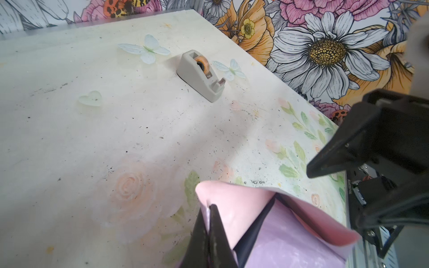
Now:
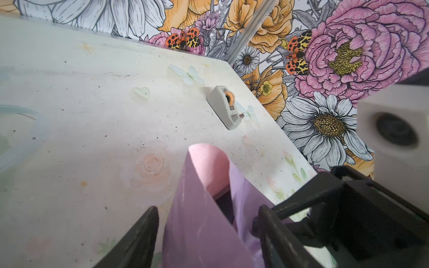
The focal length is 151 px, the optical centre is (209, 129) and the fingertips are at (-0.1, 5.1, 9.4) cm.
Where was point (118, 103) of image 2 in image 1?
[63, 128]
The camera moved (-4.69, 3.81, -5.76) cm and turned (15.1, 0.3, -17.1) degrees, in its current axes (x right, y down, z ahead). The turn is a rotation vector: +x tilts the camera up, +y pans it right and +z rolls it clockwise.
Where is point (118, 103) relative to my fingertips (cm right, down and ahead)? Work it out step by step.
In image 1: (63, 128)
Lens distortion: small
Corrected for the turn = (63, 128) rotated by (-15.1, -0.3, 17.1) degrees = (63, 124)
Disparity in x = 63 - 118 = -55 px
Pixels from centre = 63 - 209 = -146 px
Depth = (focal length · move right - pixels from centre · move ahead) / disparity = (151 · (-4.69) - (-146) · (-5.76)) / (-55) = (-708.19 - 840.96) / (-55) = -1549.15 / (-55) = 28.2 cm
Right of the camera ≈ -16.9 cm
Down from the camera ≈ -4.5 cm
From the fingertips = (right, down, depth) - fingertips = (-16.9, -4.5, 28.2) - (-0.1, 5.1, 9.4) = (-16.8, -9.6, 18.8) cm
Between the fingers? no
